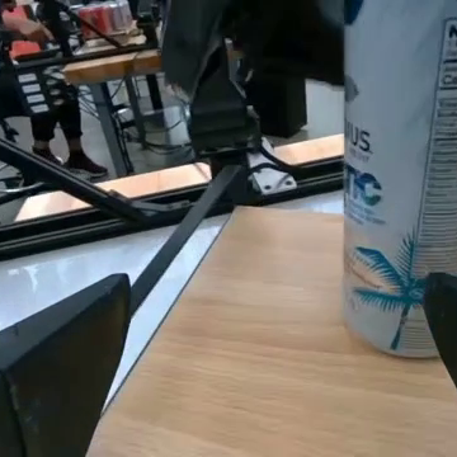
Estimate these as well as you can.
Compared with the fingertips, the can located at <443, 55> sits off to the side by 0.043 m to the right.
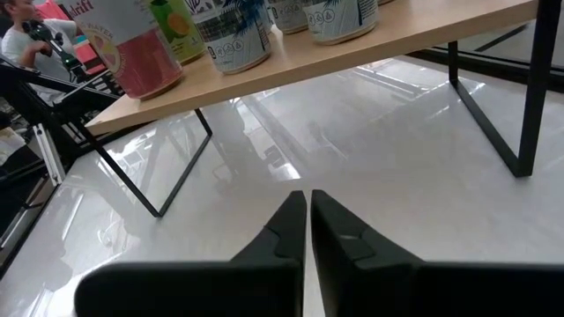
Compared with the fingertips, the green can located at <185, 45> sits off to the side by 0.132 m to the left.
